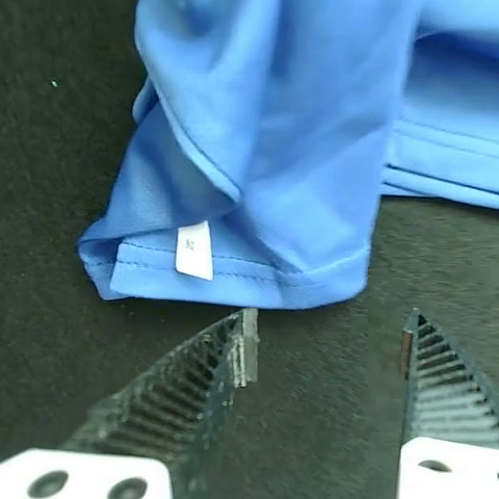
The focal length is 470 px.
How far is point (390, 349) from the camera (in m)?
0.169
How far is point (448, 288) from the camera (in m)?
0.163
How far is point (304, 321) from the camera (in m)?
0.170
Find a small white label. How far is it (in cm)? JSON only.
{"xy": [194, 254], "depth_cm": 14.7}
